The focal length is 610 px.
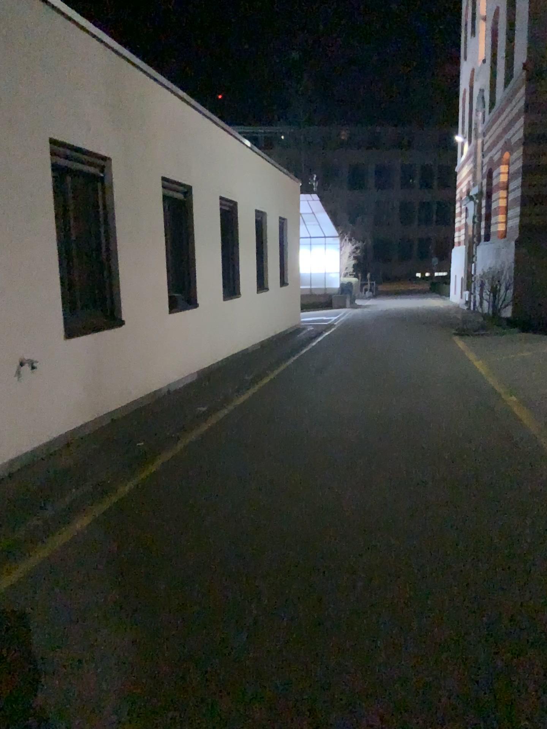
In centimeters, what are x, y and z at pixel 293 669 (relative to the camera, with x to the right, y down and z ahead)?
(8, 124, 239)

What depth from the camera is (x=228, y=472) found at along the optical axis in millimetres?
4895

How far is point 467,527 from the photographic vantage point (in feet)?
12.1

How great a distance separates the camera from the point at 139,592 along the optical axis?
3.06 m

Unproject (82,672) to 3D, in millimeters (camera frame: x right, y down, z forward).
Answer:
(-761, 1267, 2432)

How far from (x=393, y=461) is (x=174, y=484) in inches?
70.4

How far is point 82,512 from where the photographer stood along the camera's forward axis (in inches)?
164

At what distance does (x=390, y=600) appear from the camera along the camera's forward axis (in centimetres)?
288

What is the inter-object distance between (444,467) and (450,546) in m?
1.41

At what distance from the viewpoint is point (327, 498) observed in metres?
4.26

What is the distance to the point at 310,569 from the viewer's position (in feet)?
10.6

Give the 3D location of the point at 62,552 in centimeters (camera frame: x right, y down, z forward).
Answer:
(-123, 115, 355)

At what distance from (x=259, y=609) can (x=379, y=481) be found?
193 cm

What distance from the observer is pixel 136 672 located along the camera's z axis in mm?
2416

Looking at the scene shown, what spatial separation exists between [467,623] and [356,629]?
1.62 ft

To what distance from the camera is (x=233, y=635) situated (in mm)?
2650
